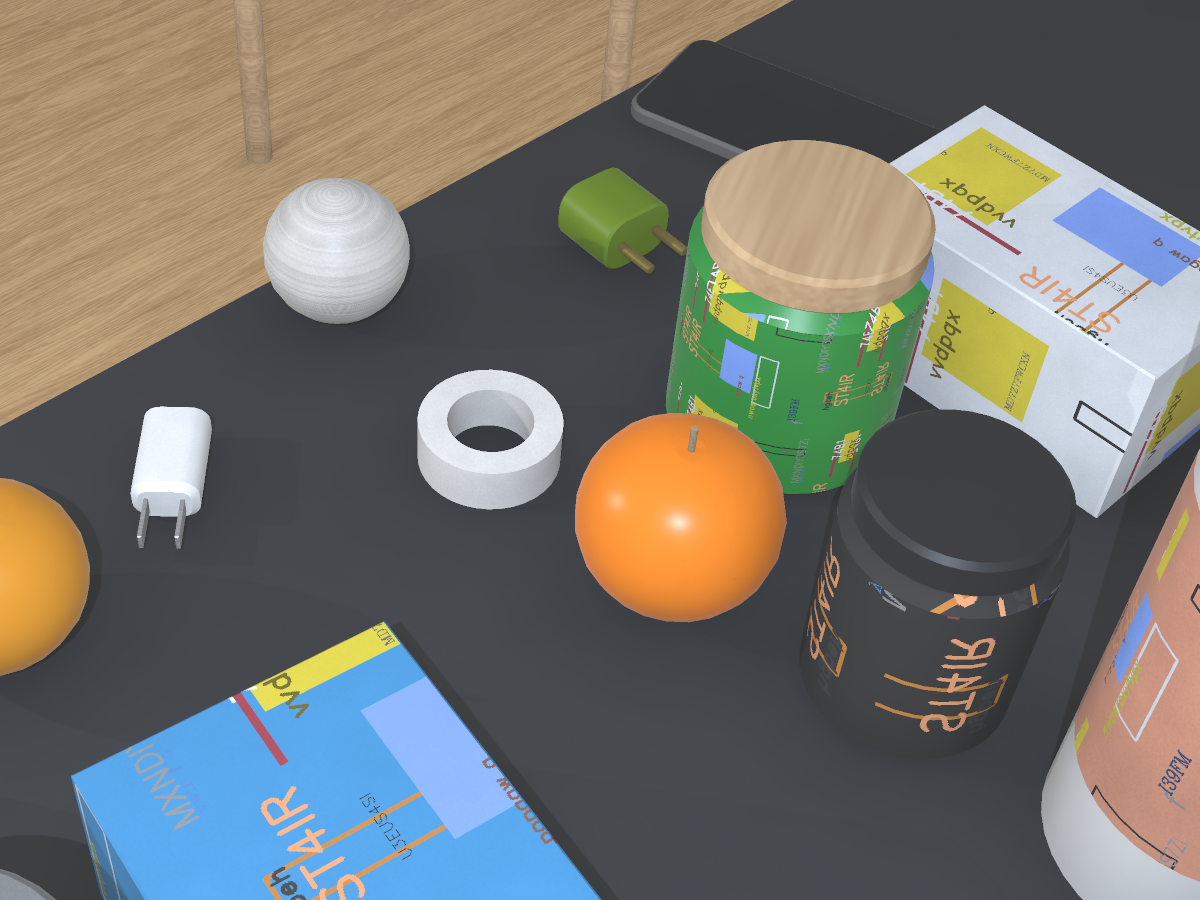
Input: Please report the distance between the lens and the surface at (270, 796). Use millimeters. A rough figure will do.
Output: 478 mm
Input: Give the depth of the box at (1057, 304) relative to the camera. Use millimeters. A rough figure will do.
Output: 632 mm
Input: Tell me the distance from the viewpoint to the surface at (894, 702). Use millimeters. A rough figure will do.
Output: 555 mm
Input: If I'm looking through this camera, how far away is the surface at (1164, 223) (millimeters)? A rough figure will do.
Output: 669 mm
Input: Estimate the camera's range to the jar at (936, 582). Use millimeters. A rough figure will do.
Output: 516 mm
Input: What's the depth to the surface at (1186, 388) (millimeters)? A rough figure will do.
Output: 647 mm
